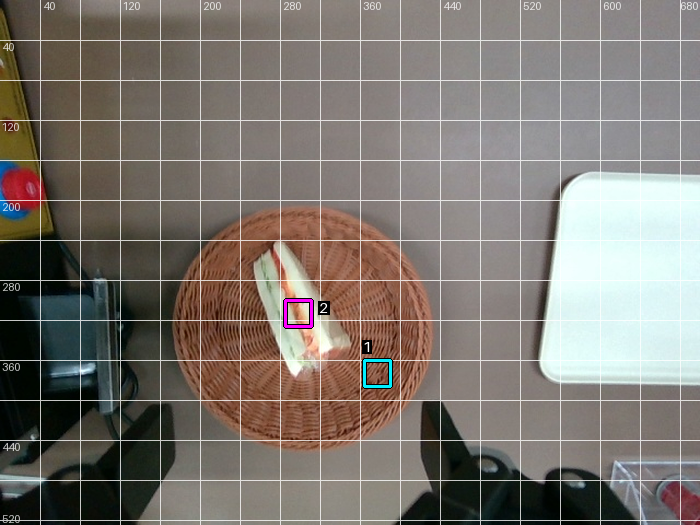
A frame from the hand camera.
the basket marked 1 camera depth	535 millimetres
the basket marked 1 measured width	293 millimetres
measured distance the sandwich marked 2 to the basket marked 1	164 millimetres
